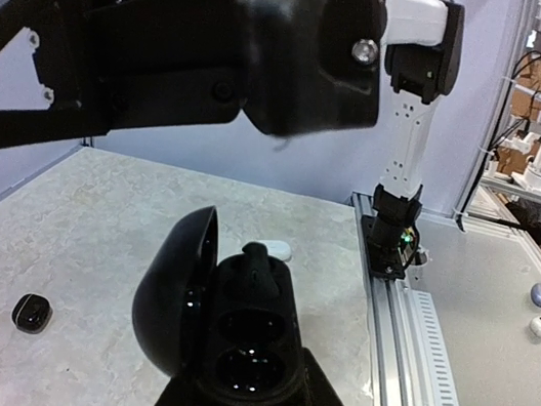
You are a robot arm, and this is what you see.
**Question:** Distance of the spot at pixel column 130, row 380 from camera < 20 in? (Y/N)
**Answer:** Y

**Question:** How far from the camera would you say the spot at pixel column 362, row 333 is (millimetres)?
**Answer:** around 469 mm

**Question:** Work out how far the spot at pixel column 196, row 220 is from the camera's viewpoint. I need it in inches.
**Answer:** around 3.9 in

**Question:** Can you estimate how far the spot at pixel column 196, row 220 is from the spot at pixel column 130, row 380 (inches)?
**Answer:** around 13.3 in

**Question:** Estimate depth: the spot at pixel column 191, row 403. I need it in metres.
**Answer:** around 0.067 m

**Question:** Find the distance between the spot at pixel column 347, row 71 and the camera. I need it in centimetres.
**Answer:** around 8.5 cm

